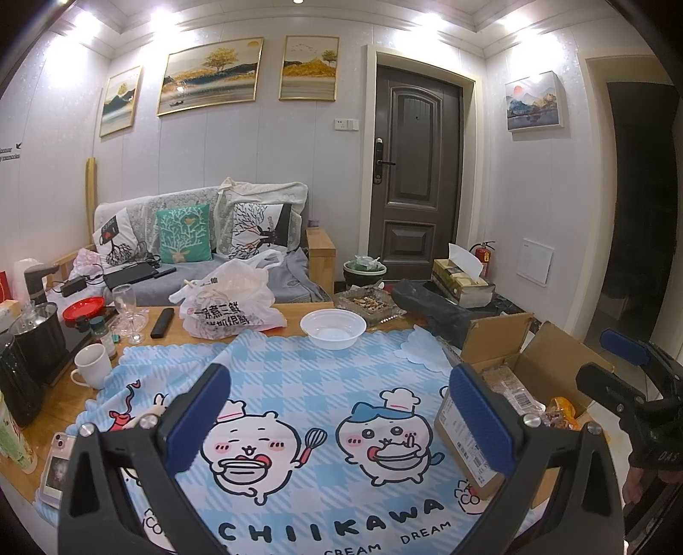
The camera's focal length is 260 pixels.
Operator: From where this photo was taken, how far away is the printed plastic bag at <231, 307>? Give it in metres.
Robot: 0.485 metres
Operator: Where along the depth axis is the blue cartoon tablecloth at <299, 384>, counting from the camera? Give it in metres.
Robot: 0.425 metres
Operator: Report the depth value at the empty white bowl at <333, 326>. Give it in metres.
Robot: 0.596 metres
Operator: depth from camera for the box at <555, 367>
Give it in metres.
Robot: 0.261 metres
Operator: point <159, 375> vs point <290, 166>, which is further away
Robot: point <290, 166>
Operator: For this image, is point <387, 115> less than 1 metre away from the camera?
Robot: no
